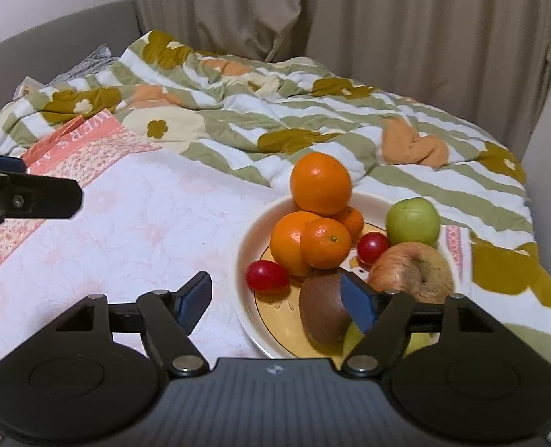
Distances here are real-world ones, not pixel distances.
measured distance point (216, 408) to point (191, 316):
6.4 cm.
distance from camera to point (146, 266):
26.9 cm.
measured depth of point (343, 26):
107.9 cm.
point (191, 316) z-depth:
10.6 cm.
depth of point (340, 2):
98.8 cm.
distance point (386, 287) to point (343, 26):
129.2 cm.
